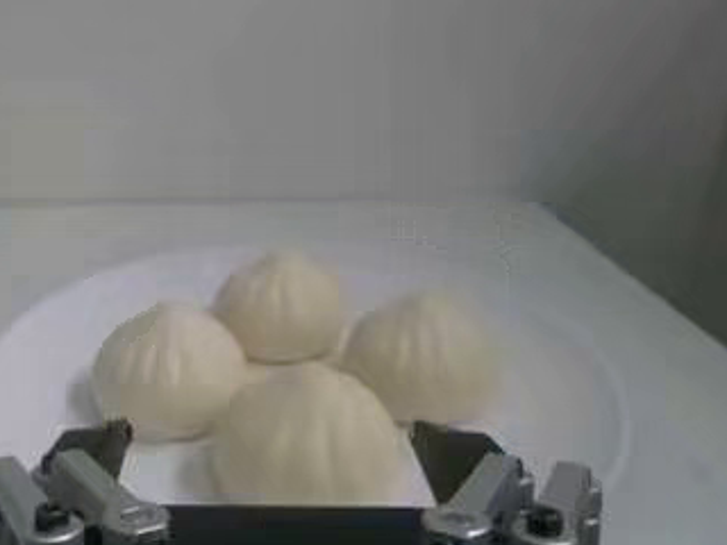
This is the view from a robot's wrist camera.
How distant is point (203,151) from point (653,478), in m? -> 0.460 meters
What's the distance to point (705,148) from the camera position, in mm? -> 742 millimeters
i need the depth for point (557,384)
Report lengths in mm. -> 388 millimeters
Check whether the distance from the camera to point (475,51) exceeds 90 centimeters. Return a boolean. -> false
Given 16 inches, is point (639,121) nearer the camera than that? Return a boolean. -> false
